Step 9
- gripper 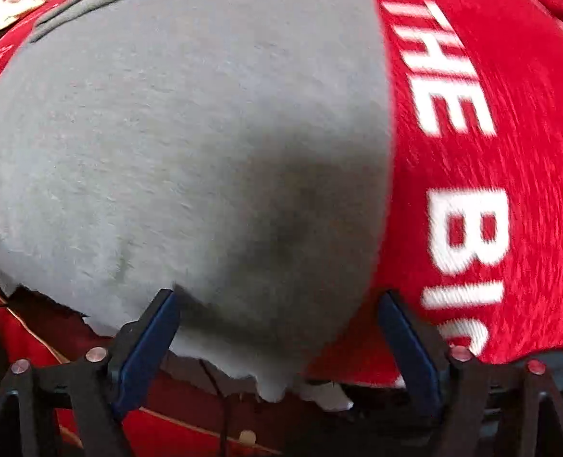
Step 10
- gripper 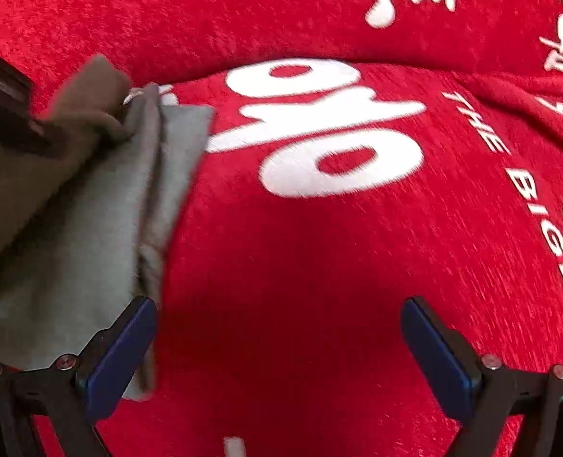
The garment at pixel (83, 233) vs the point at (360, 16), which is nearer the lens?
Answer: the garment at pixel (83, 233)
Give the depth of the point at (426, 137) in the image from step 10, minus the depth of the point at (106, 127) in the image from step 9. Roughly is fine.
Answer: 8cm
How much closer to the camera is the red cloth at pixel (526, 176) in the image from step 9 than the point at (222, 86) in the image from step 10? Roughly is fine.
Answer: 17cm
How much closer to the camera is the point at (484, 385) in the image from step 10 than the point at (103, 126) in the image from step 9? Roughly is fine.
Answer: 8cm
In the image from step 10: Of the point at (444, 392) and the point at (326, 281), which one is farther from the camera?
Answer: the point at (326, 281)
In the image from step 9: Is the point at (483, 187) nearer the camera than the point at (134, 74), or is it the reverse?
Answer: the point at (483, 187)
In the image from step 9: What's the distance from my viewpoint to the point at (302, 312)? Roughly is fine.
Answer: ~12cm
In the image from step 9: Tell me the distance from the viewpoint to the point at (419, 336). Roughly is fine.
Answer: ~8cm
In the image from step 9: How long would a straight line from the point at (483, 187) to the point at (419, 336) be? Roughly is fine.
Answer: ~7cm
